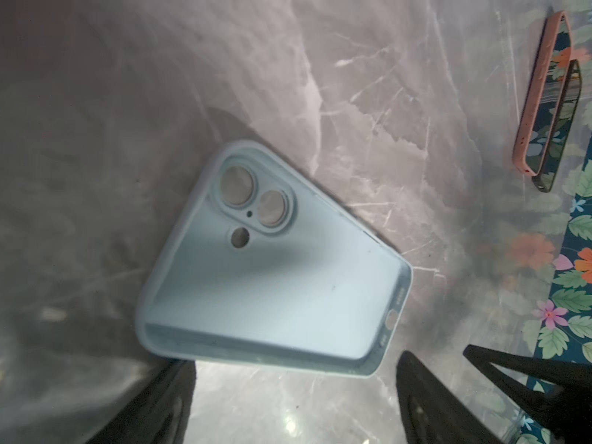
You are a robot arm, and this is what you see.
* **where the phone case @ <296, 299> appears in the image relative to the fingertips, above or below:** above
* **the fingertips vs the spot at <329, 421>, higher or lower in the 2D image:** higher
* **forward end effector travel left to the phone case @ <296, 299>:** 3.3cm
